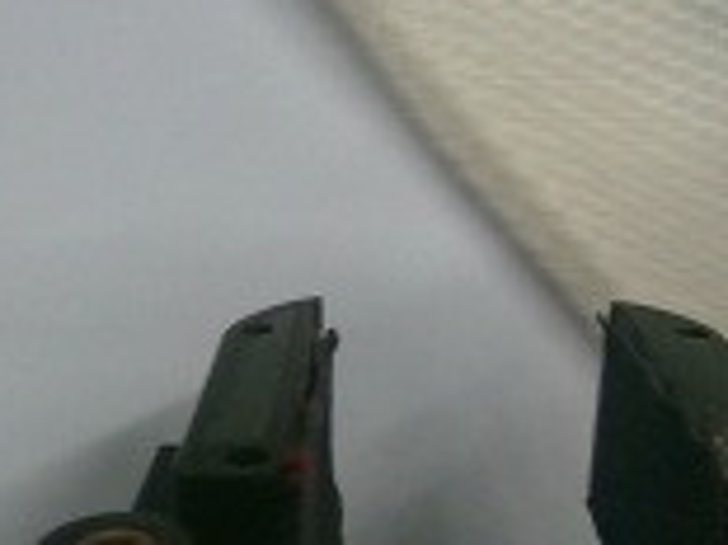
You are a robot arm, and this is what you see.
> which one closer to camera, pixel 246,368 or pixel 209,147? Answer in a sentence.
Pixel 246,368 is nearer the lens.
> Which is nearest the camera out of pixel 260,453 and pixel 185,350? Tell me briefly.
Closer: pixel 260,453
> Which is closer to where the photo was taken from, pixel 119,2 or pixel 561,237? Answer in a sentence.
It's pixel 561,237.
